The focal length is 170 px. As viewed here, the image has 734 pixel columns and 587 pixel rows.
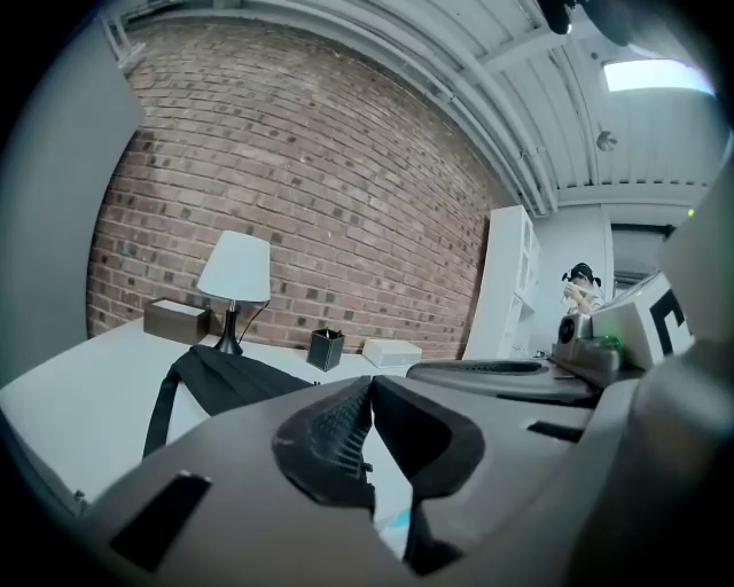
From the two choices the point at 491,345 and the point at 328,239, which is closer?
the point at 328,239

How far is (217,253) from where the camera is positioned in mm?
366

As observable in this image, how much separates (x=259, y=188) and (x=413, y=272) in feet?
2.63

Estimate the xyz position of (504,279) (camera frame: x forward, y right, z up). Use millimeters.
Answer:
(1031, 950, 86)

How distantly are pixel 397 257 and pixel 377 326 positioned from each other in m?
0.36

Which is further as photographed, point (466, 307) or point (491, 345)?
point (466, 307)

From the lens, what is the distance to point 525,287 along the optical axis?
1.08m

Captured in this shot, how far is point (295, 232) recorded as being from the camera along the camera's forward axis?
61.8cm

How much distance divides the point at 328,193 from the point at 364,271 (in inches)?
14.56

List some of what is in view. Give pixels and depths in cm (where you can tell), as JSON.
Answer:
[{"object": "brick wall", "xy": [321, 194], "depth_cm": 64.2}, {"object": "black backpack", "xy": [224, 385]}, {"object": "white counter", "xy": [69, 390]}, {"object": "white-shaded table lamp", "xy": [235, 275], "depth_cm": 38.0}]

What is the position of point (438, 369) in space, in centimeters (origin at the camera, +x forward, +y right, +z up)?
(10.6, 4.7, -5.3)

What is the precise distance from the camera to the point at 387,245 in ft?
2.68

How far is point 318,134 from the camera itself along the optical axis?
1.924ft

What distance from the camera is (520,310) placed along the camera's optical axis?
1102 mm

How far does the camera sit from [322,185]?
2.094 feet

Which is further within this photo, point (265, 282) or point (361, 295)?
point (361, 295)

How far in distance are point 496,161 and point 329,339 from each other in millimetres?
2091

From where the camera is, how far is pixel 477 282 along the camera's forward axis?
1.25 metres
